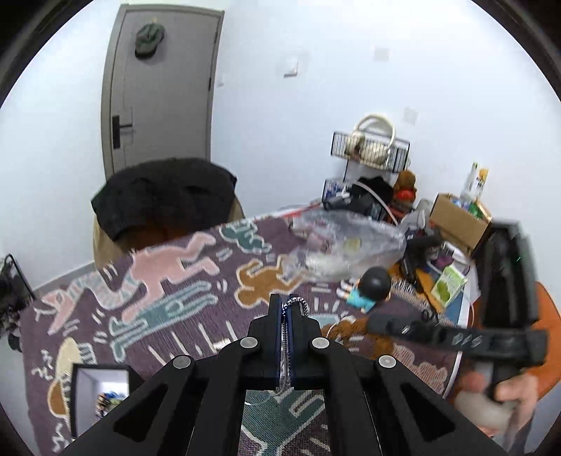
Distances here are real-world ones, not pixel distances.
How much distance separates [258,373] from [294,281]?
368 millimetres

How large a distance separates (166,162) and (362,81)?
81.1 cm

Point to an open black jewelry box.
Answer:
(98,389)

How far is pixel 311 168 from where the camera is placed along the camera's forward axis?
39.41 inches

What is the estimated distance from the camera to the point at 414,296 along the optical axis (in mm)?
403

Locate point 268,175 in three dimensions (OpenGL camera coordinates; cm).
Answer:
(-8.5, 40.6, -123.2)

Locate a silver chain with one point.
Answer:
[296, 301]

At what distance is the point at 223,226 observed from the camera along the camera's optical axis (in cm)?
55.1

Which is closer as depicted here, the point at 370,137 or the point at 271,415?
the point at 271,415

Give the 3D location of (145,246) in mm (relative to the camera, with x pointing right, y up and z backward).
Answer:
(-411, -6, -557)

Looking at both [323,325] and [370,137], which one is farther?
[370,137]

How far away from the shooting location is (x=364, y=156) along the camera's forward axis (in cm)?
68.1

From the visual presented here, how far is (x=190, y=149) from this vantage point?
1.494 metres

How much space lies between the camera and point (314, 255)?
1.512 ft

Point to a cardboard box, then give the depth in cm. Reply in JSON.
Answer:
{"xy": [459, 221], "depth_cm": 39.2}

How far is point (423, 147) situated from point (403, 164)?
4.28 inches

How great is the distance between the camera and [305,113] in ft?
2.962

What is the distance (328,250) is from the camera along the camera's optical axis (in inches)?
18.30

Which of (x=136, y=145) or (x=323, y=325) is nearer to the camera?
(x=323, y=325)

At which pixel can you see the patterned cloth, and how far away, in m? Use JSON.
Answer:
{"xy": [175, 280], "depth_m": 0.395}

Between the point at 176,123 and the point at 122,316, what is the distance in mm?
1513

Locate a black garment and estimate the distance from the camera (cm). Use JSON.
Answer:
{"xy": [164, 207], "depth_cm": 57.8}
